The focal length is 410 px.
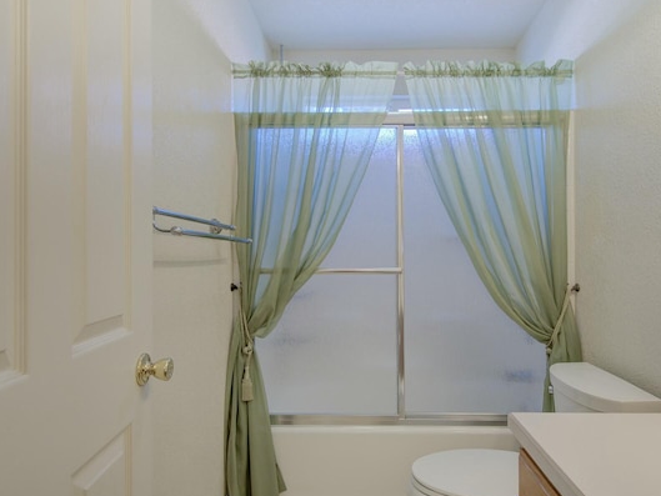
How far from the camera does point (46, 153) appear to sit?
57 cm

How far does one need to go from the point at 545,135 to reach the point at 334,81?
102 centimetres

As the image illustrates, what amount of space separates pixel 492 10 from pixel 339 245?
1528 millimetres

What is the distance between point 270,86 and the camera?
1.95 m

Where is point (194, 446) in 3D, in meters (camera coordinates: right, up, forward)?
(-0.48, -0.70, 1.46)

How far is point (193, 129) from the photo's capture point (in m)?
1.46

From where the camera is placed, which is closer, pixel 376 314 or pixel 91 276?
pixel 91 276

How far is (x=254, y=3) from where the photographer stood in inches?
85.6

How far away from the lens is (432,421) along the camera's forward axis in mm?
1932

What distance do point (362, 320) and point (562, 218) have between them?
1.05 metres

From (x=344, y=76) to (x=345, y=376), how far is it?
1446mm

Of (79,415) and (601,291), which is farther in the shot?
(601,291)

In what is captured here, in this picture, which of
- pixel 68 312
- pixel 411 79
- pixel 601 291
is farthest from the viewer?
pixel 411 79

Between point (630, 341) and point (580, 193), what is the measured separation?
0.71 m

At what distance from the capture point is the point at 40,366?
1.82 feet

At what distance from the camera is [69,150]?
0.62m

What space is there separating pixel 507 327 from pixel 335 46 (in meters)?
1.97

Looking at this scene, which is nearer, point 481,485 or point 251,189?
point 481,485

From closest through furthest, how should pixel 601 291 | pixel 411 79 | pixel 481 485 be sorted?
pixel 481 485 < pixel 601 291 < pixel 411 79

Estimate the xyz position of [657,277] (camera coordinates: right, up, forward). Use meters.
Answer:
(1.02, -0.09, 1.21)

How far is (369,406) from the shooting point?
1.98 meters

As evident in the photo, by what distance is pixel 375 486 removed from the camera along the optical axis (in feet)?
6.10

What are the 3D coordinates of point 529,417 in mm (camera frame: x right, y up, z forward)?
(453, -386, 896)
